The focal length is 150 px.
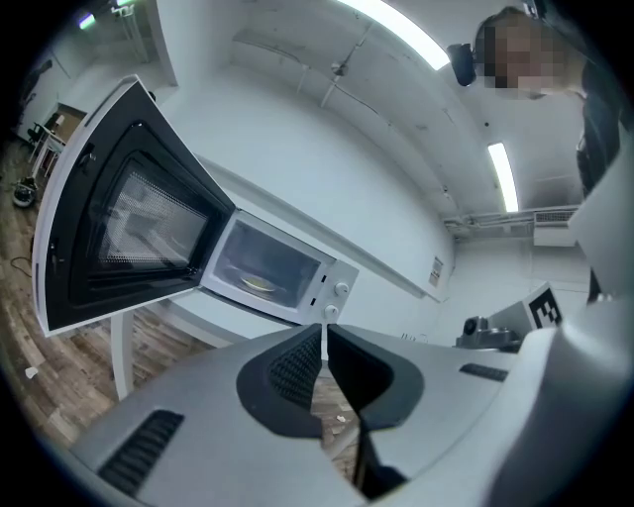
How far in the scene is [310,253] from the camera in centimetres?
44.8

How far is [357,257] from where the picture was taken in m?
1.93

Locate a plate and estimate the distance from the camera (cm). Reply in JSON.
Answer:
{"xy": [260, 284], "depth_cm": 41.5}

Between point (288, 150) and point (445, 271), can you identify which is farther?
point (445, 271)

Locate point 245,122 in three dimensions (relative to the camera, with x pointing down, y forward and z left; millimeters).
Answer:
(-1524, 1309, 861)

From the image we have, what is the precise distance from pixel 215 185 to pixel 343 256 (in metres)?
1.71

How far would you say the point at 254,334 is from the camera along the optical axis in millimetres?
297

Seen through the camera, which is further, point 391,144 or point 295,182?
point 391,144

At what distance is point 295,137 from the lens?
1.52m

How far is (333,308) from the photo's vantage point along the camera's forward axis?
0.43 meters

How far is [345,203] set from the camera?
1.76 m

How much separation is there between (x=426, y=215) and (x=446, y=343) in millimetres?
2586

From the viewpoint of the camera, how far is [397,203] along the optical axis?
2076mm

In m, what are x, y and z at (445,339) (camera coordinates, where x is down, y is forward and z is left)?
(1.758, 2.269, -2.563)

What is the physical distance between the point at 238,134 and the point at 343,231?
166.7cm

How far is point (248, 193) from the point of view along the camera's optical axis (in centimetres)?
144.6

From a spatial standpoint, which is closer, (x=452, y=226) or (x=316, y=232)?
(x=316, y=232)

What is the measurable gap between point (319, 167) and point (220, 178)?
3.669ft
